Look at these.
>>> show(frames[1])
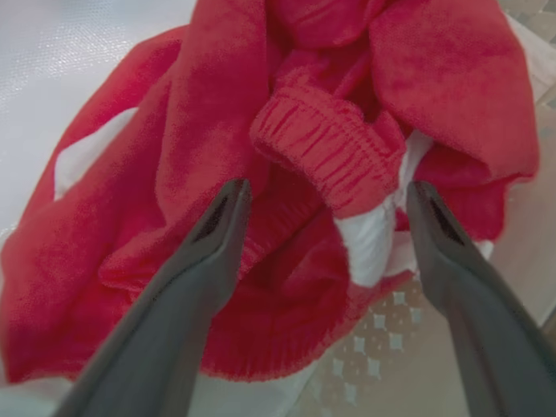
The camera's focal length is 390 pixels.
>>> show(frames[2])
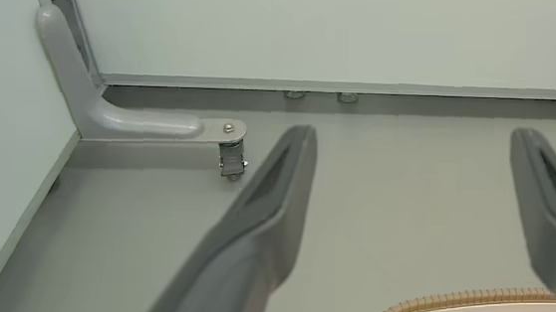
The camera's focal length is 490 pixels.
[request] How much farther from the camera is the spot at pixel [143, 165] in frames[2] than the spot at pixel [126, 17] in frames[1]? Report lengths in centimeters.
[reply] 59.5
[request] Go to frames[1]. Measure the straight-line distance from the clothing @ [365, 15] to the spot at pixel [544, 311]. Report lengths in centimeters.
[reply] 9.9
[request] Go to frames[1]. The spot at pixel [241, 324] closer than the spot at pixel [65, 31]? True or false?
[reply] true
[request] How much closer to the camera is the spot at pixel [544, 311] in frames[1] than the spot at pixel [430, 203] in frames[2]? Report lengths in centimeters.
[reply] 57.3
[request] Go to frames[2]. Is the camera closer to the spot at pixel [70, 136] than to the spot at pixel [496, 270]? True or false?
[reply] false
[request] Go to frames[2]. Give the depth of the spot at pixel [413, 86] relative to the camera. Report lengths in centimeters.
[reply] 76.0
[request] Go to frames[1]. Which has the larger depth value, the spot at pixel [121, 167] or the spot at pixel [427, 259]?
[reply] spot at pixel [121, 167]
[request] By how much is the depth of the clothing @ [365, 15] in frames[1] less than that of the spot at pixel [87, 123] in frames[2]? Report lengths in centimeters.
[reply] 58.5
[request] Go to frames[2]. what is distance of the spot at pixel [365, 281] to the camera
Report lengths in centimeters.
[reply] 60.3
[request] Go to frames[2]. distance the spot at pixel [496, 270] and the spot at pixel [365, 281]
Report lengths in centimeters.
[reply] 17.0
